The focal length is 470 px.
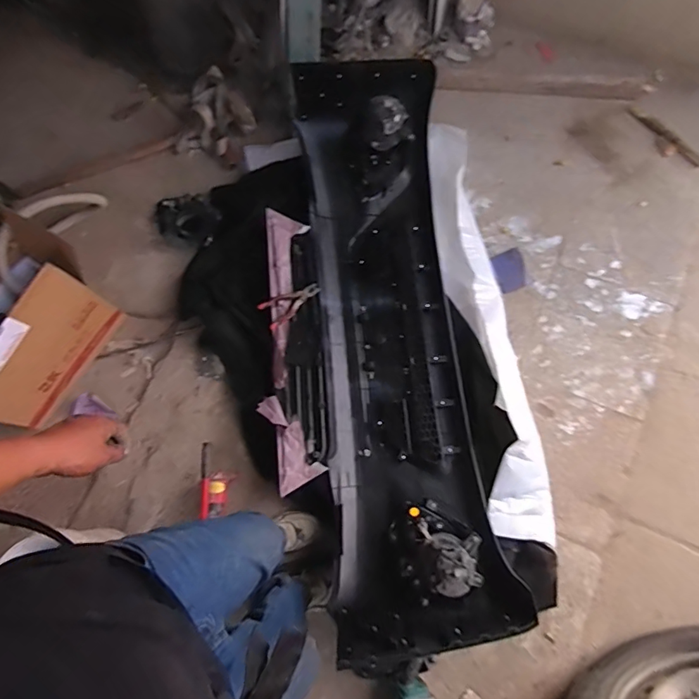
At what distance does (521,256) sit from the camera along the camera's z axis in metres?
1.56

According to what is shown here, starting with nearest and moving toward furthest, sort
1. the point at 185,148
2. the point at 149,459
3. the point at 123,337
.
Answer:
the point at 149,459, the point at 123,337, the point at 185,148

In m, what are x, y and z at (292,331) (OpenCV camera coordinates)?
(-0.176, -0.056, 1.461)

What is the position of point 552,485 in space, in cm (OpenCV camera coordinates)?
(59.5, 39.8, 138.1)

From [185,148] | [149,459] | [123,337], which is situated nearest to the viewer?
[149,459]

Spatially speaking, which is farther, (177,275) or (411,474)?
(177,275)

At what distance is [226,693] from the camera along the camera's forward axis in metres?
0.41

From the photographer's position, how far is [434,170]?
1.60 m

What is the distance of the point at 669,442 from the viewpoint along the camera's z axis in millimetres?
1418

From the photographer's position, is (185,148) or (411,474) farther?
(185,148)

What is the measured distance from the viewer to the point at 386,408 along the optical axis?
1421 millimetres

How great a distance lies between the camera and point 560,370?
1457 millimetres

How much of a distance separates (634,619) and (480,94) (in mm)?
1810

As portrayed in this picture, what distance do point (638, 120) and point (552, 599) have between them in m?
1.64

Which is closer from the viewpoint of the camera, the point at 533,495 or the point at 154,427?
the point at 533,495

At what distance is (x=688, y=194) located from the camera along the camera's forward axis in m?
1.62

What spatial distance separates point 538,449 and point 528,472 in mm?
71

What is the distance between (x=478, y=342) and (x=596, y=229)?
607 millimetres

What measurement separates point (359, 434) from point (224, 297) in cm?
69.9

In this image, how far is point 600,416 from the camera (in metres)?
1.42

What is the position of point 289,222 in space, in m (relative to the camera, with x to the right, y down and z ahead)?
(-0.198, -0.419, 1.556)

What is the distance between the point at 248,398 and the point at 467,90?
4.804ft

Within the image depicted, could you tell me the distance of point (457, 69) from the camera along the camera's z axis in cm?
187.2
